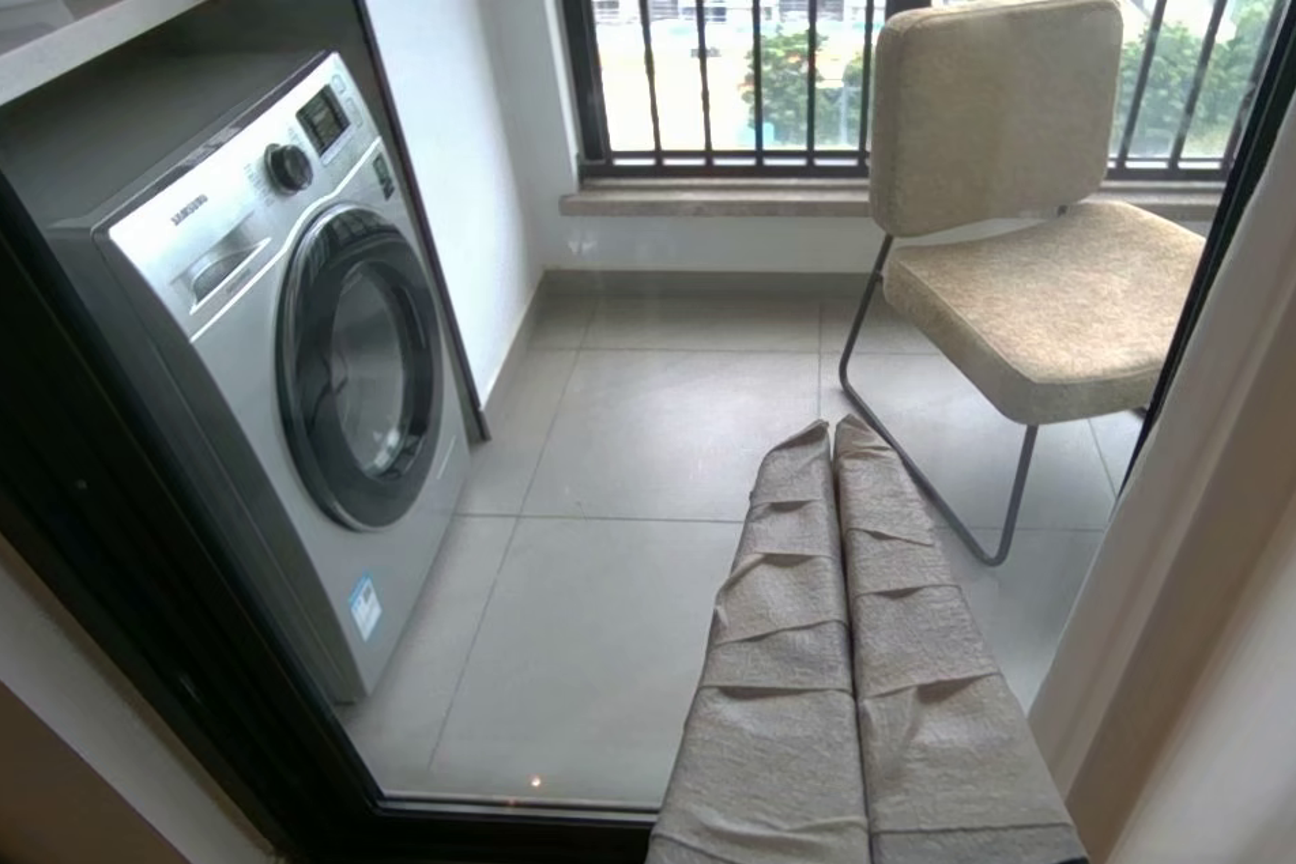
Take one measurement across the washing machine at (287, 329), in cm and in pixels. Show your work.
Real size ≈ 84.6 cm
Edges: (142, 58), (423, 582)
Apparent size = √((423 − 142)² + (582 − 58)²) = 595 px
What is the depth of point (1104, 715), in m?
0.555
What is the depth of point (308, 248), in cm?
112.2
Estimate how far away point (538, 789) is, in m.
1.299
